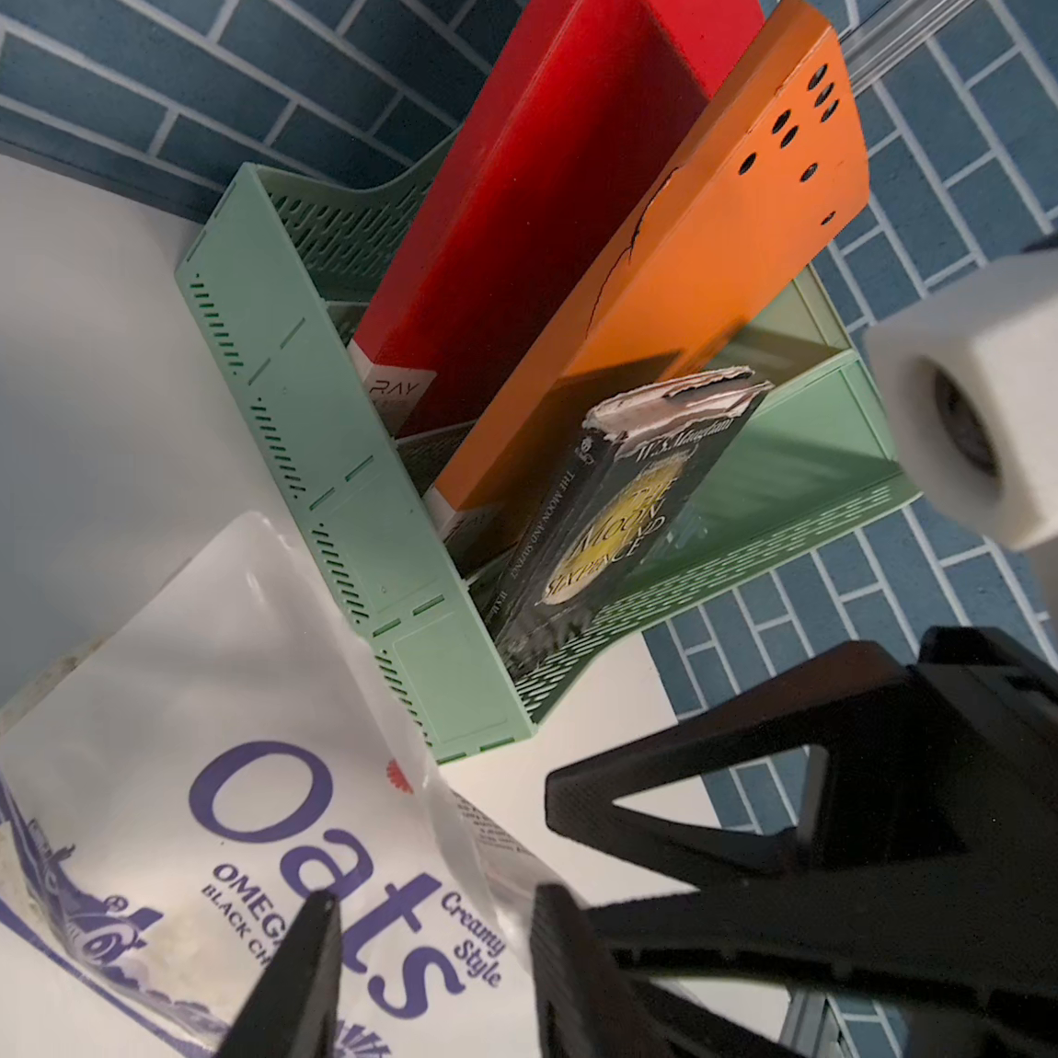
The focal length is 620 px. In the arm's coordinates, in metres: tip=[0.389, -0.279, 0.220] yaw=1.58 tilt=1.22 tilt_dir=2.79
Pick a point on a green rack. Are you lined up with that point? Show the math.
Green rack: pixel (785, 485)
Going straight down, the gripper lands at: (168, 938)
Offset right in the image ~ 0.347 m
Offset up in the image ~ 0.275 m
Image right, in the arm's axes = (cos(yaw), sin(yaw)) = (cos(1.58), sin(1.58)) = (-0.009, 1.000)
Image up, in the arm's axes = (-sin(yaw), cos(yaw)) = (-1.000, -0.009)
Move = offset right * image right + offset up * image up = 0.347 * (-0.009, 1.000) + 0.275 * (-1.000, -0.009) = (-0.278, 0.345) m
Goal = tip + move = (0.389, -0.279) + (-0.278, 0.345) = (0.111, 0.066) m
Length of the move = sqrt((-0.278)**2 + 0.345**2) = 0.443 m
Lined up (within 0.02 m)? 0.443 >= 0.02, so no
